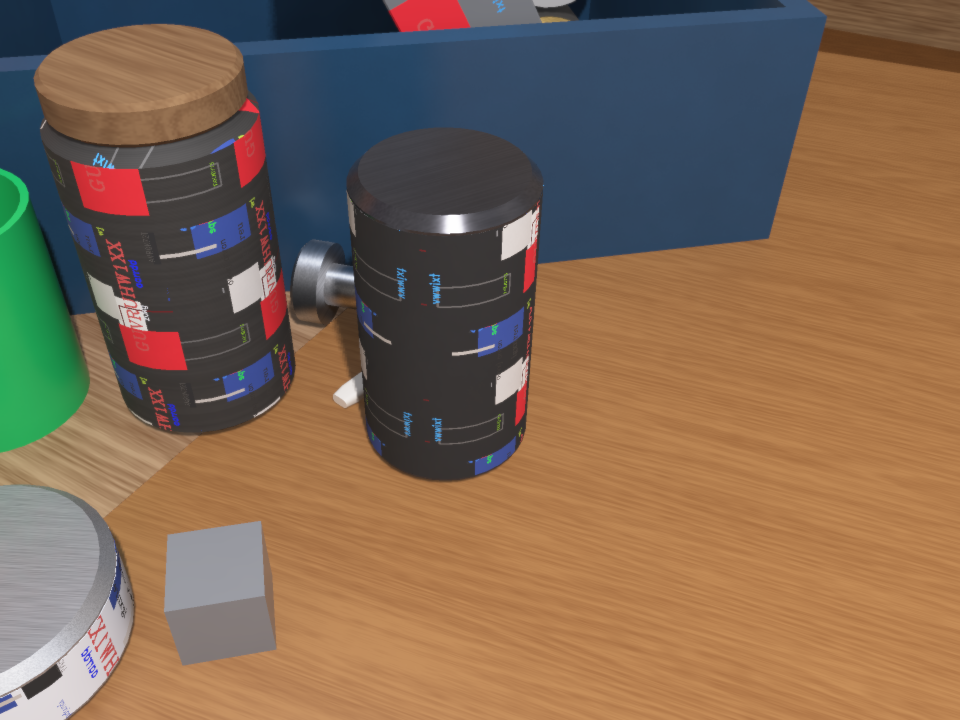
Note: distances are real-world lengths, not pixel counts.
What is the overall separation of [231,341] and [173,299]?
0.098 feet

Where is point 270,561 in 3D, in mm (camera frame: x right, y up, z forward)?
(-76, -73, 341)

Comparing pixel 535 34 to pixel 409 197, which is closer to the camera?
pixel 409 197

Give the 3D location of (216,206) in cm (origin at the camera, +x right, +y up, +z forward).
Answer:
(-9.0, 5.2, 32.2)

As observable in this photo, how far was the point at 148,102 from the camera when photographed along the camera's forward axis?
29.4 cm

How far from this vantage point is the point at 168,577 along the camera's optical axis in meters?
0.299

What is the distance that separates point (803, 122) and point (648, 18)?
0.759 feet

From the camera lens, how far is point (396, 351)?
32.9cm

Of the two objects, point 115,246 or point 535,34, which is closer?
point 115,246

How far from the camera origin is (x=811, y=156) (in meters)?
0.576

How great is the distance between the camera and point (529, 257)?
1.043 feet

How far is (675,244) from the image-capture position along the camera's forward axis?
49.5 centimetres

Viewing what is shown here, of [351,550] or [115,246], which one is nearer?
[115,246]

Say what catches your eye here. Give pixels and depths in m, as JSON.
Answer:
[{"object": "cube", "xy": [219, 593], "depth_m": 0.295}, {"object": "jar", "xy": [171, 220], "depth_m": 0.317}]

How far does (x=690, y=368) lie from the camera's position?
16.76 inches

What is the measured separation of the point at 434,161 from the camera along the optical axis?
0.318 m

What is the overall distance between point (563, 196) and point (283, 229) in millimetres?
135

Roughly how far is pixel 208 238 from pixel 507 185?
106 millimetres
